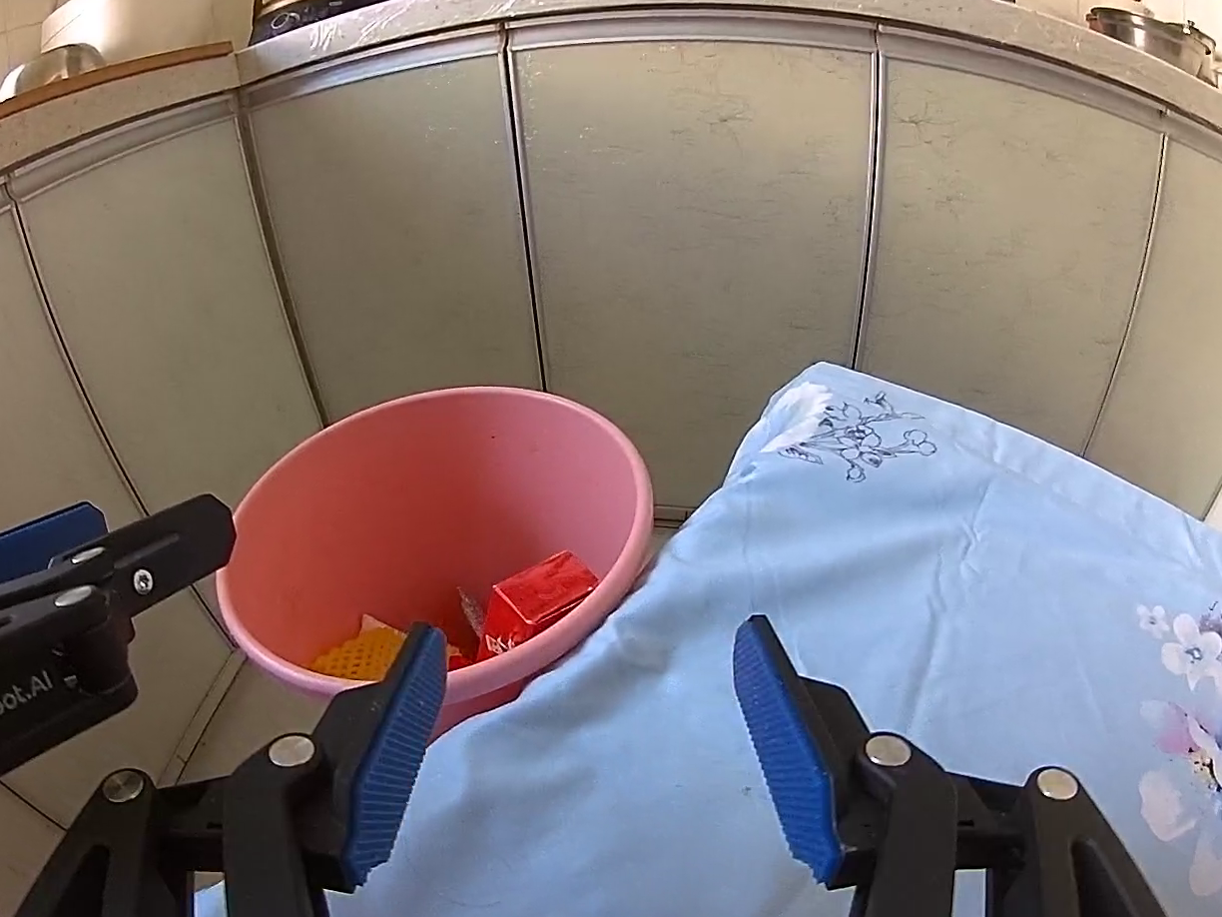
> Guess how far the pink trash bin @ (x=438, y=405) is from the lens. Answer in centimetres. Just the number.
37.8
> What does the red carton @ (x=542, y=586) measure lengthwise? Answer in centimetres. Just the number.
5.5
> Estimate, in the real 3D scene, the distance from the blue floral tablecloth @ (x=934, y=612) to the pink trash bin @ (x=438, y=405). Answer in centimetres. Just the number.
30.2
